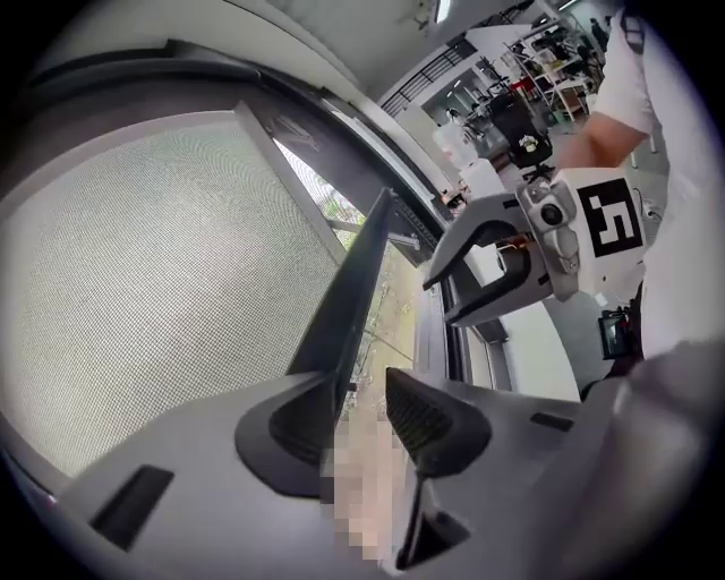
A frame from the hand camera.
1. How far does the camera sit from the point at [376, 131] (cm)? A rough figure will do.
That's 150 centimeters.
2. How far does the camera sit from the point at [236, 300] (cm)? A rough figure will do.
That's 28 centimeters.
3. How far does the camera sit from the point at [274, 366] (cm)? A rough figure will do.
That's 31 centimeters.
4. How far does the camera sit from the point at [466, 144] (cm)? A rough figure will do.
That's 115 centimeters.
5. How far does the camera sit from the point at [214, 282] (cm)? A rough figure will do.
That's 25 centimeters.
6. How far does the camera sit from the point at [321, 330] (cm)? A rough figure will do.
That's 12 centimeters.
